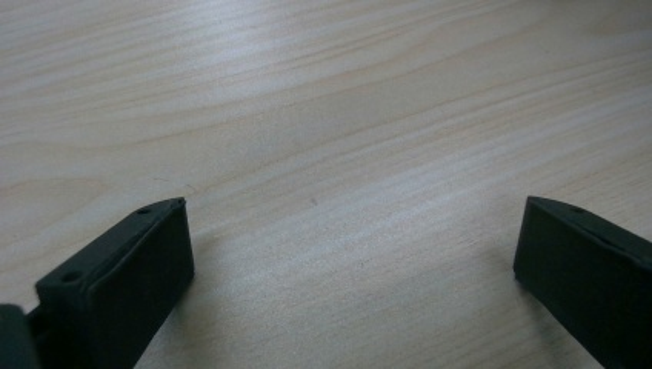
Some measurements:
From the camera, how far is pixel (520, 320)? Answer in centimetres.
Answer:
9.4 centimetres.
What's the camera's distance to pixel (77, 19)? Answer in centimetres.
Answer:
14.6 centimetres.
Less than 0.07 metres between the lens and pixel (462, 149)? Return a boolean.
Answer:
False
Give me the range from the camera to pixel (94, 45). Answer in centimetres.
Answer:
14.0 centimetres.
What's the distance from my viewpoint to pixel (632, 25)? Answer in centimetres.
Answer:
14.7 centimetres.
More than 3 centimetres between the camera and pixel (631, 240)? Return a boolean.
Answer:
True
